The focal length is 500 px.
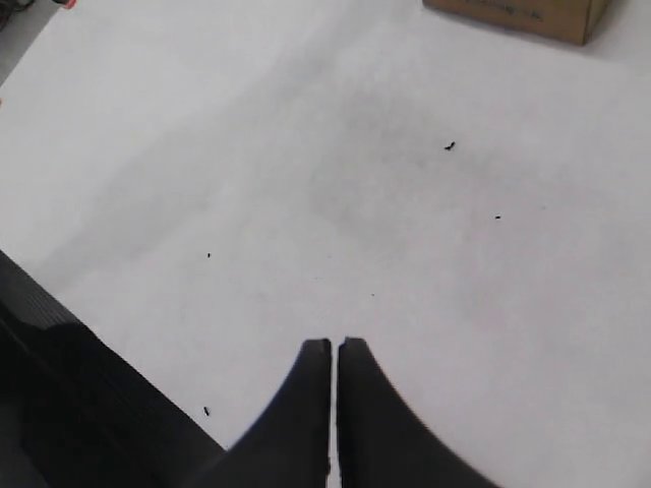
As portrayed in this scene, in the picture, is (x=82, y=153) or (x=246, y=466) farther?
(x=82, y=153)

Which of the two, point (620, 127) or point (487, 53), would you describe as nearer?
point (620, 127)

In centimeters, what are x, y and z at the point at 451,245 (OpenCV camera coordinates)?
(9.7, 1.9, 39.9)

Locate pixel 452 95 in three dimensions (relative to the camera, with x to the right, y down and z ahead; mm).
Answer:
(109, -113, 443)

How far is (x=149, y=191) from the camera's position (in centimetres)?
53.5

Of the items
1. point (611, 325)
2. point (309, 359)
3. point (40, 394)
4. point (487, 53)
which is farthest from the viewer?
point (40, 394)

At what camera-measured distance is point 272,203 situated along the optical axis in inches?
18.67

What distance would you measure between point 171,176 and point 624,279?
1.389 ft

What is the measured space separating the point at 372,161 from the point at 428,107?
69mm

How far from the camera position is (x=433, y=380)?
370 mm

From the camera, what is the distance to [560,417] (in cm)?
33.5

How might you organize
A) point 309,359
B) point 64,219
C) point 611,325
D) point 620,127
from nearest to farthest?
1. point 309,359
2. point 611,325
3. point 620,127
4. point 64,219

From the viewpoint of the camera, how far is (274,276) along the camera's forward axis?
447 millimetres

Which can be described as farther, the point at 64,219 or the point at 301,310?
the point at 64,219

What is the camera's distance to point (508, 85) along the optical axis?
0.426 meters

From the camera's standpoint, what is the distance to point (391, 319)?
397 mm

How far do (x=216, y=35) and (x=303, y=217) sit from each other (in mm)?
265

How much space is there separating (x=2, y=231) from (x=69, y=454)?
0.288 meters

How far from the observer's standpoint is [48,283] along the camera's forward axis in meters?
0.543

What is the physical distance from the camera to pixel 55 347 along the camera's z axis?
50.9 centimetres

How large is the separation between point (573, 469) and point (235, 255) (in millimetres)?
312

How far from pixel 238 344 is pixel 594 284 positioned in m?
0.286

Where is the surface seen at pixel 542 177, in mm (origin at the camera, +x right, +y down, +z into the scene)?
(166, -35, 391)
